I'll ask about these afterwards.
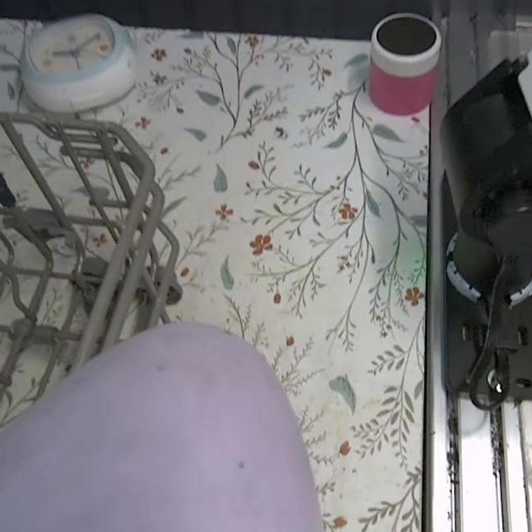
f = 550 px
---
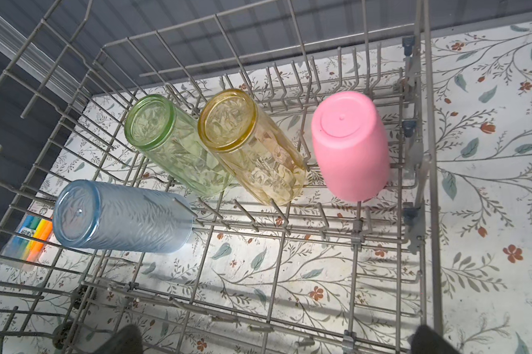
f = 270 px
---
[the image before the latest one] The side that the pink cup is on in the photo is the right.
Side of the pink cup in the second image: right.
